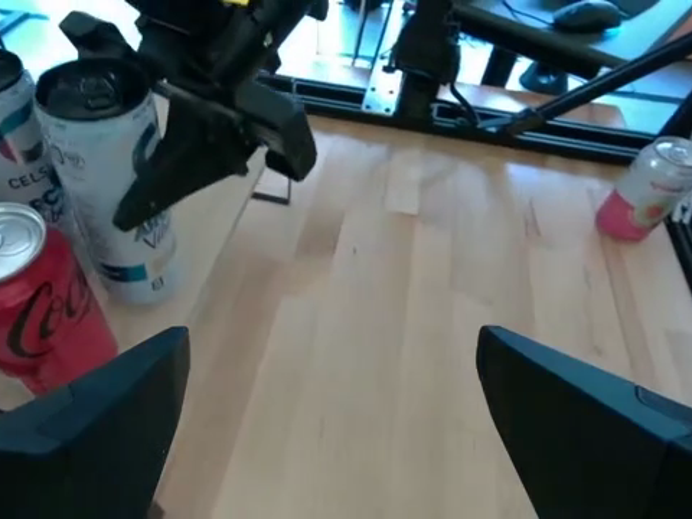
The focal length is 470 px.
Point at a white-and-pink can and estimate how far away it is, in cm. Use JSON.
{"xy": [663, 175], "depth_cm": 52.5}
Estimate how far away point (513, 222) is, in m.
0.620
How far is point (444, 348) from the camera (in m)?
0.495
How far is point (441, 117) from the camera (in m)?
0.748
